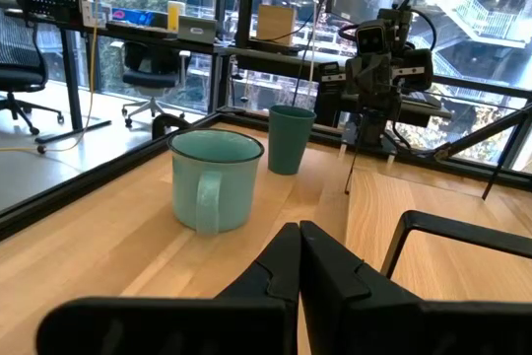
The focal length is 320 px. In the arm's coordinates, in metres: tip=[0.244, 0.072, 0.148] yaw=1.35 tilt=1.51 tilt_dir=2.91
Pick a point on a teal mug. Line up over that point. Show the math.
Teal mug: pixel (215, 181)
Going straight down, the gripper lands: below the picture
Error right in the picture ≈ -0.056 m
Error up in the picture ≈ 0.210 m
Picture right, in the arm's axes = (cos(yaw), sin(yaw)) = (cos(1.35), sin(1.35)) = (0.219, 0.976)
Picture up, in the arm's axes = (-sin(yaw), cos(yaw)) = (-0.976, 0.219)
Move = error right × picture right + error up × picture up = -0.056 × (0.219, 0.976) + 0.210 × (-0.976, 0.219) = (-0.217, -0.009) m
New position = tip + move = (0.244, 0.072) + (-0.217, -0.009) = (0.027, 0.063) m
Length of the move = √((-0.217)² + (-0.009)²) = 0.217 m
Lined up already (within 0.02 m)? 0.217 ≥ 0.02, so no
